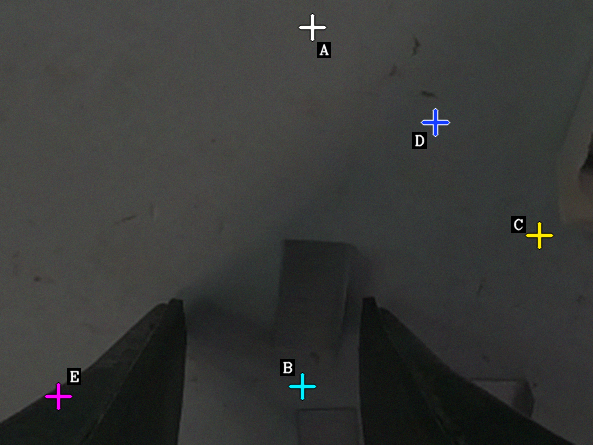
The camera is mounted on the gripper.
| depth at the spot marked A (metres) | 0.13 |
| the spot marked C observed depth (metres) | 0.15 |
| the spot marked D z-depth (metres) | 0.13 |
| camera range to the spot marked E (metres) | 0.10 |
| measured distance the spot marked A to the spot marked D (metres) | 0.03 |
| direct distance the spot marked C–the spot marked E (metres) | 0.09 |
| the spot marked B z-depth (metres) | 0.16 |
